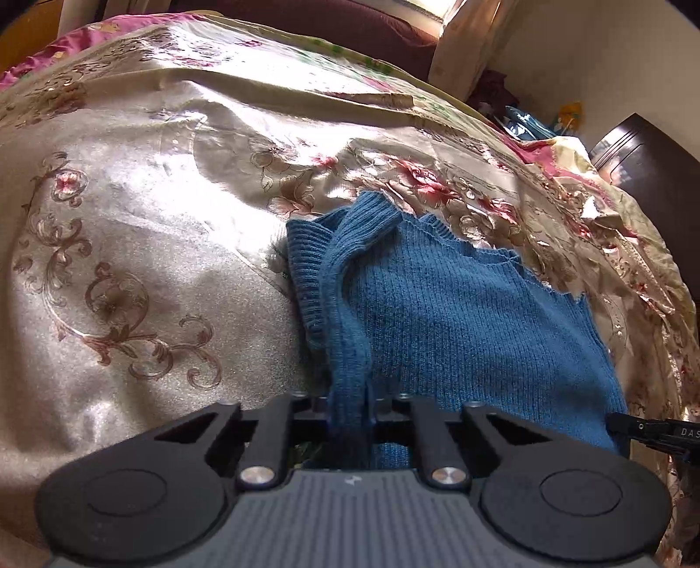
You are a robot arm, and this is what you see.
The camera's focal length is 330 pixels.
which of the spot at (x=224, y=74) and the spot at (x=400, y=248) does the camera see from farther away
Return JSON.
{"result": "spot at (x=224, y=74)"}
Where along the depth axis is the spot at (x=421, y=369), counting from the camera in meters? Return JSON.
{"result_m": 0.179}
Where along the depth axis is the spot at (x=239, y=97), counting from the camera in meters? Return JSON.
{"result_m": 0.325}
